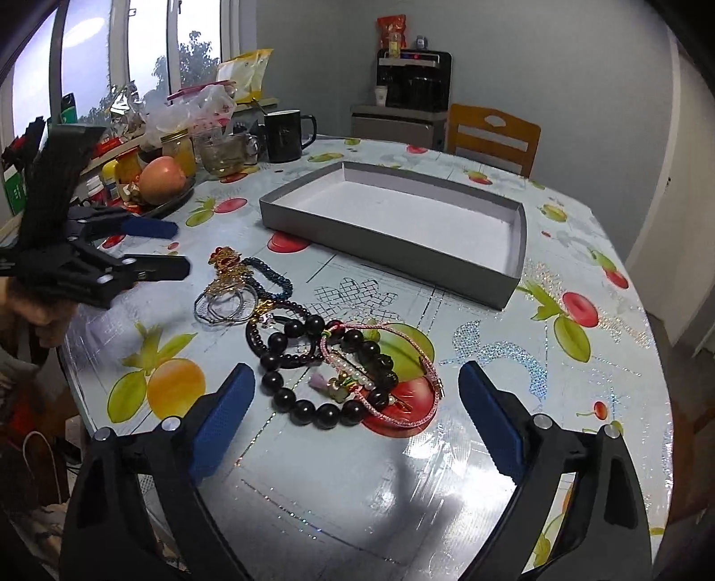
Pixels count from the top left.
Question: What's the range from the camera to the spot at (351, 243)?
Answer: 0.266 m.

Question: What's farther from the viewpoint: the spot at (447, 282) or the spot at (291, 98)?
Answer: The spot at (291, 98).

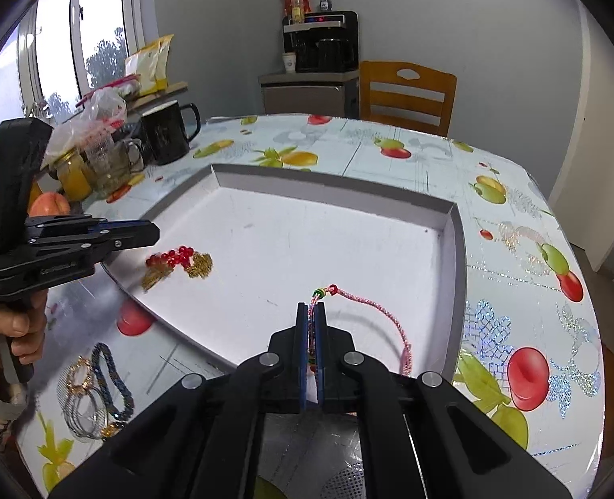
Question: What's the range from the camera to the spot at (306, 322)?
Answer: 0.105 m.

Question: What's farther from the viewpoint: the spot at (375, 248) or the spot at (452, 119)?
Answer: The spot at (452, 119).

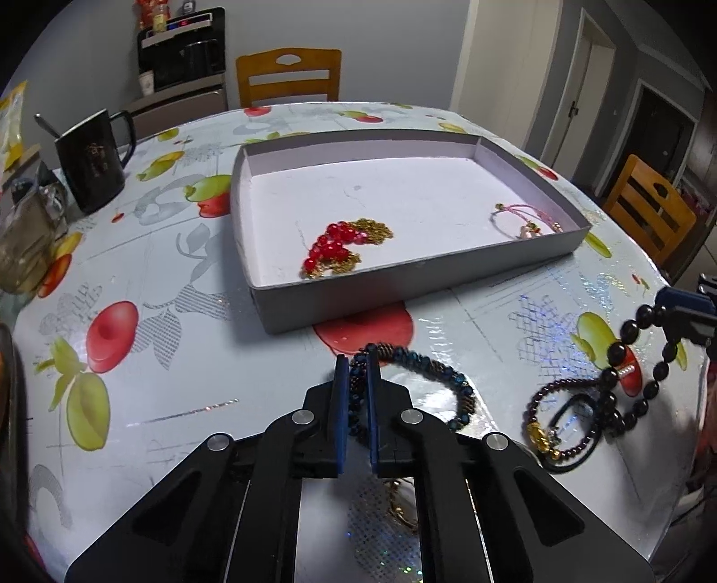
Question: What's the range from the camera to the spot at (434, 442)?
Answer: 0.066 m.

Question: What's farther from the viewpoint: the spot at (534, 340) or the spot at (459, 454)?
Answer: The spot at (534, 340).

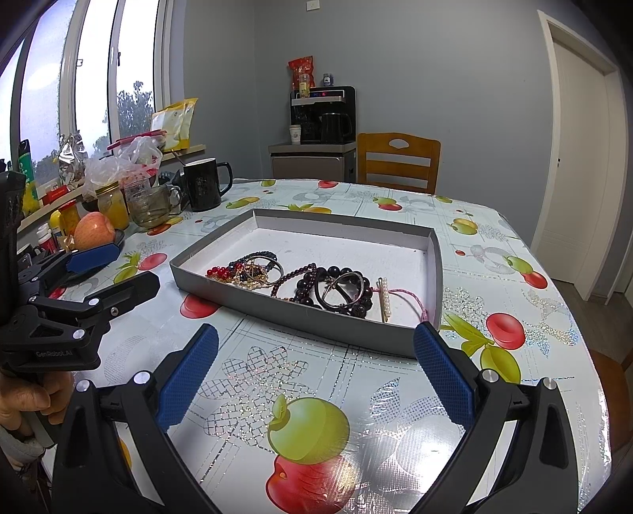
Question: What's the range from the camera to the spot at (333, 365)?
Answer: 0.182 m.

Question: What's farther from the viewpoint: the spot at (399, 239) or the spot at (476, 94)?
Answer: The spot at (476, 94).

